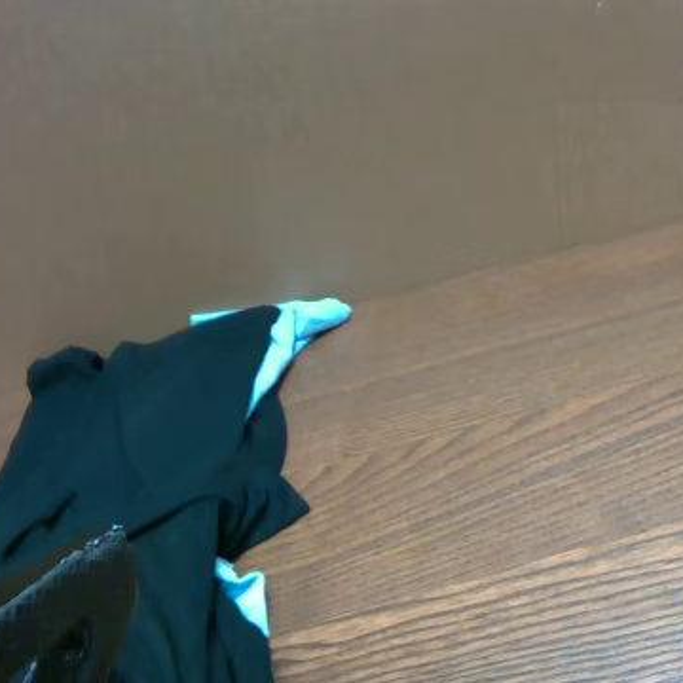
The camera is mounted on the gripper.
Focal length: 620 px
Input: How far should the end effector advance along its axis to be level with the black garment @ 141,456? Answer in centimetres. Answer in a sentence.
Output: Depth-wise, along the approach, the black garment @ 141,456 lies in front of the fingers by 26.5 cm.
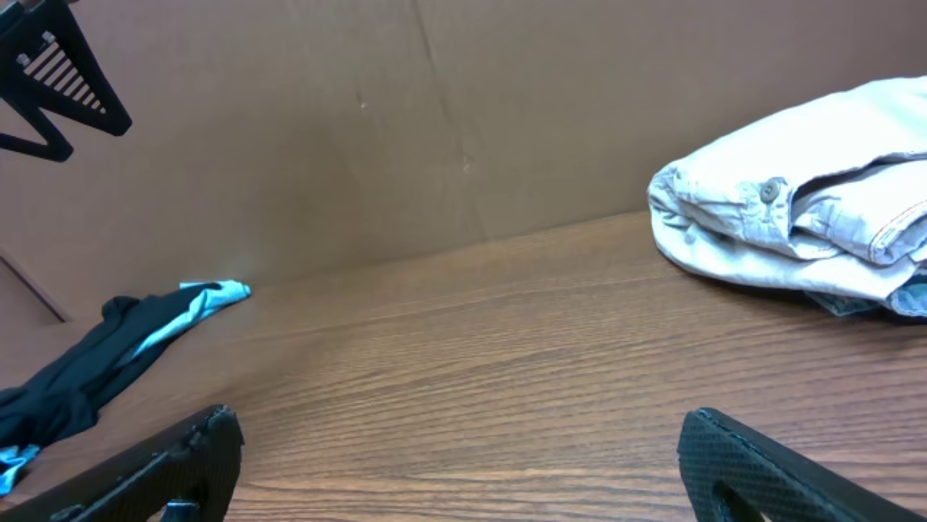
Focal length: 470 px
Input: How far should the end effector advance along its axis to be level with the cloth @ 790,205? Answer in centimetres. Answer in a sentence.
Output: Depth-wise, along the approach, the cloth @ 790,205 lies in front of the fingers by 24.8 cm.
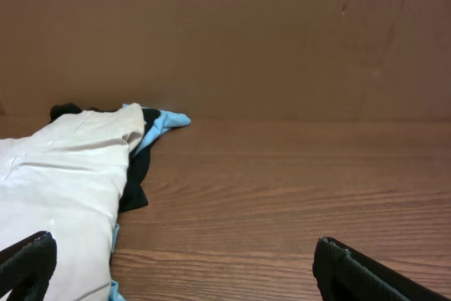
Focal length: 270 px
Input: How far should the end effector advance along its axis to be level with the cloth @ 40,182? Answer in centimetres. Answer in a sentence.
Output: Depth-wise, along the approach, the cloth @ 40,182 lies in front of the fingers by 20.1 cm.
